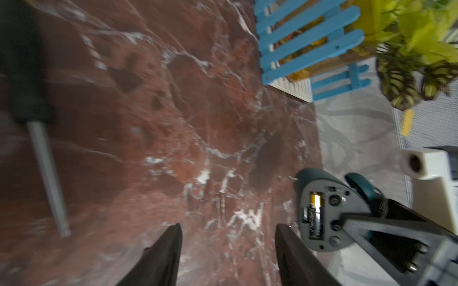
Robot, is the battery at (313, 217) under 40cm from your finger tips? yes
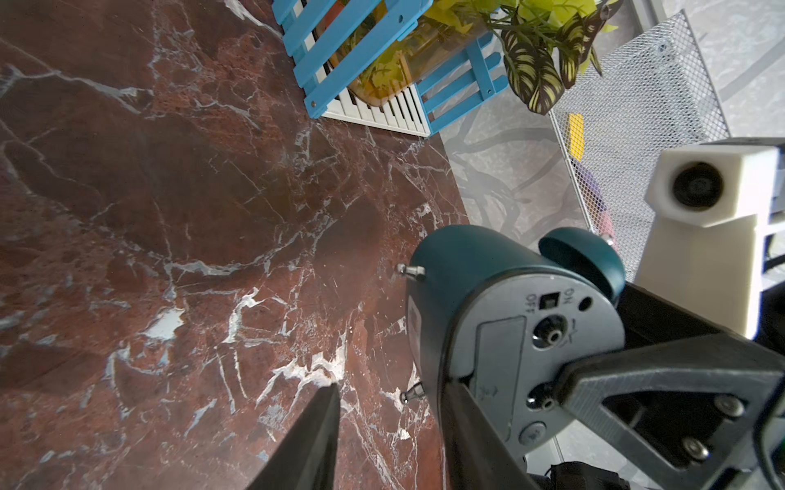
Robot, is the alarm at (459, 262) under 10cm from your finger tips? yes
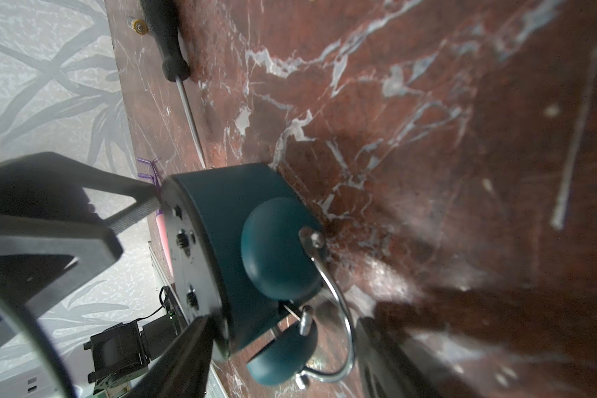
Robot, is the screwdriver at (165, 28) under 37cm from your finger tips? yes
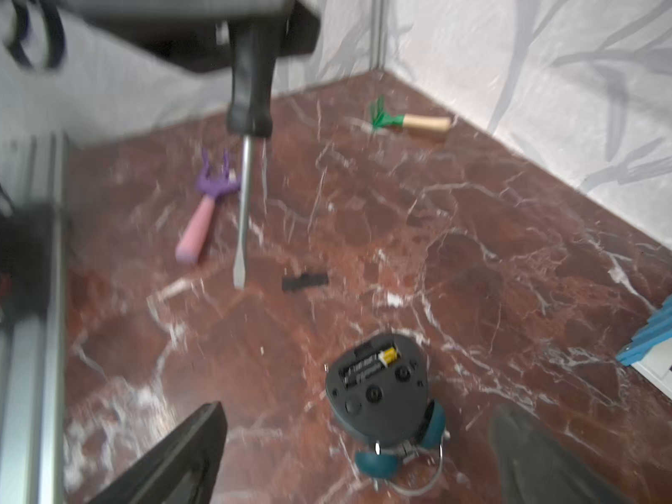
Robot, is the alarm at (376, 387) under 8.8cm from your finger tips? no
